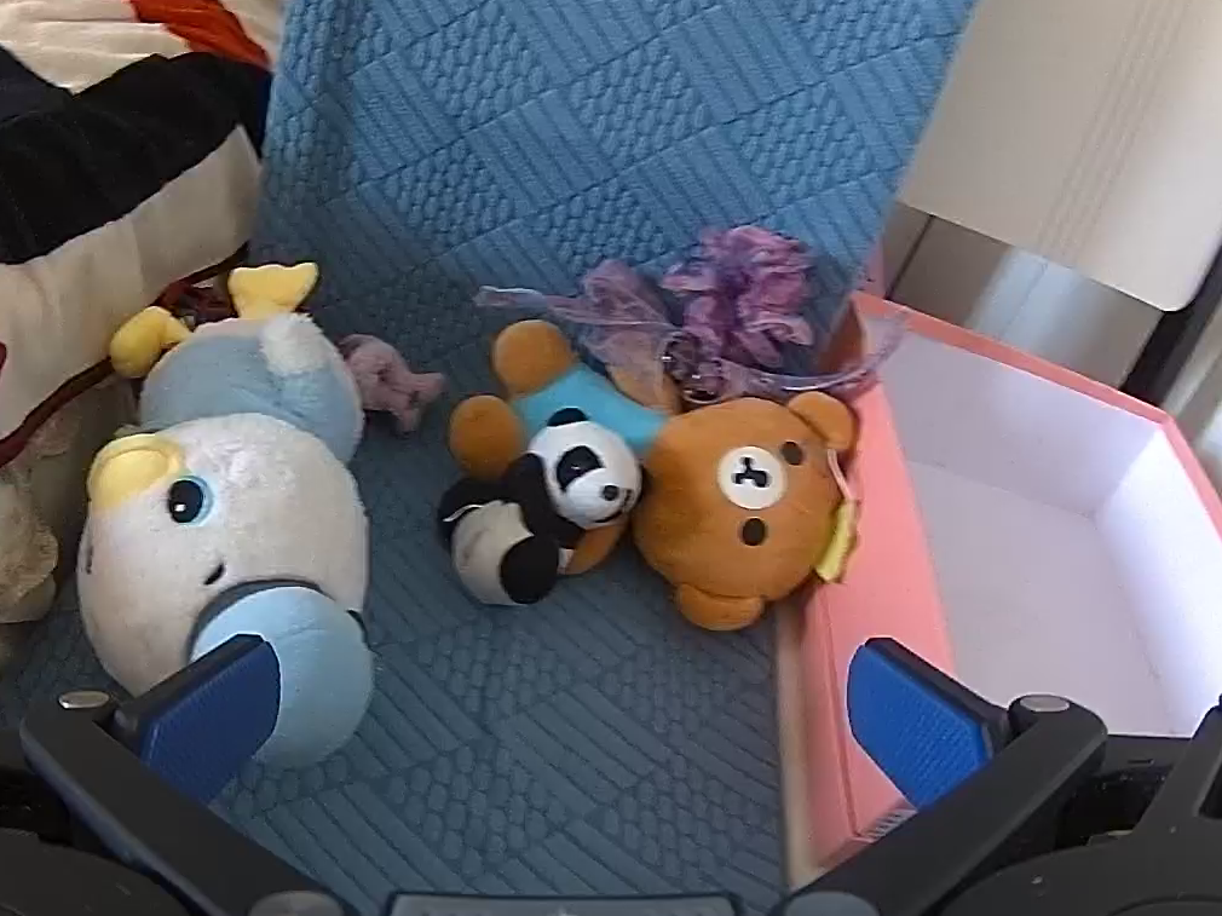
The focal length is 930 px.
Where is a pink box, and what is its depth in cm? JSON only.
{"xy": [1047, 534], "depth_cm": 61.9}
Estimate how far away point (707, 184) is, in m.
0.520
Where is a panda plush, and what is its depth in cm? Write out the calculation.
Location: (516, 529)
Opposite edges: (460, 579), (610, 429)
Size in the image = √((610 - 460)² + (579 - 429)²) = 212 px
Actual size ≈ 10.7 cm
Depth = focal length · actual size / size in the image = 930 · 10.7 / 212 = 46.9 cm
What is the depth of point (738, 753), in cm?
43.3
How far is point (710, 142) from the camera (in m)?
0.506
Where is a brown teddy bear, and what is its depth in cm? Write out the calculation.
Location: (744, 496)
Opposite edges: (712, 628), (758, 399)
Size in the image = √((758 - 712)² + (628 - 399)²) = 234 px
Actual size ≈ 12.7 cm
Depth = focal length · actual size / size in the image = 930 · 12.7 / 234 = 50.5 cm
